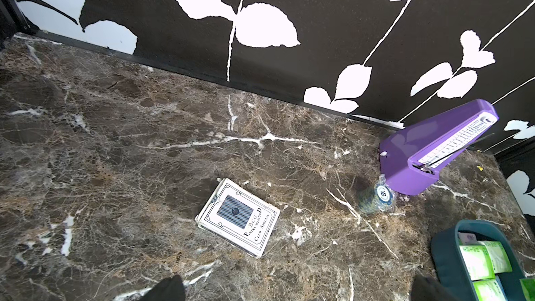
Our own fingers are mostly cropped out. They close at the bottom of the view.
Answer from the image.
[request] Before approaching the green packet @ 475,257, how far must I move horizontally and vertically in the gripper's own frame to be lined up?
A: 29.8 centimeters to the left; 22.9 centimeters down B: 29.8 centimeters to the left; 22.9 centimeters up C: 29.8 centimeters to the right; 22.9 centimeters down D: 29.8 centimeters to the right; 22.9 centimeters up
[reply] C: 29.8 centimeters to the right; 22.9 centimeters down
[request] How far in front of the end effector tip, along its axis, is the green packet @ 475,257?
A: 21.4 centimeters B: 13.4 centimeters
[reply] A: 21.4 centimeters
